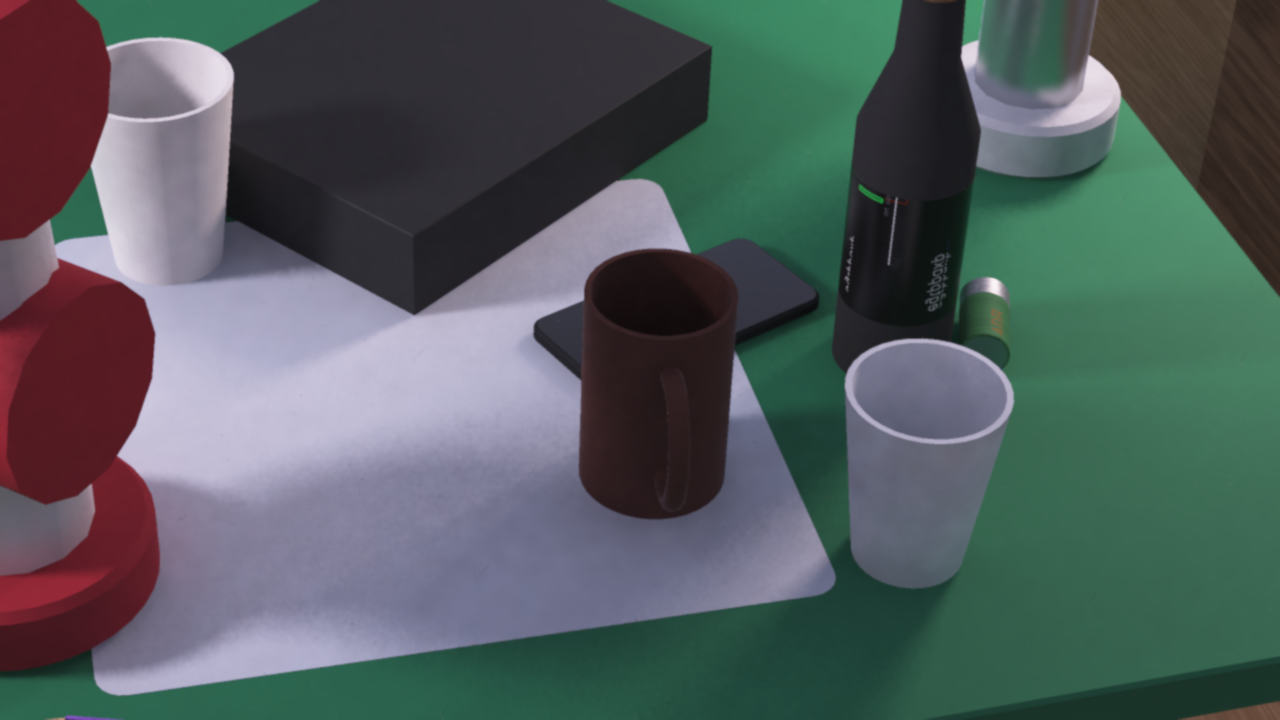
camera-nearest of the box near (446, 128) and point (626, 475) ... point (626, 475)
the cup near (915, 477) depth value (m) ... 1.1
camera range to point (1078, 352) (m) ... 1.3
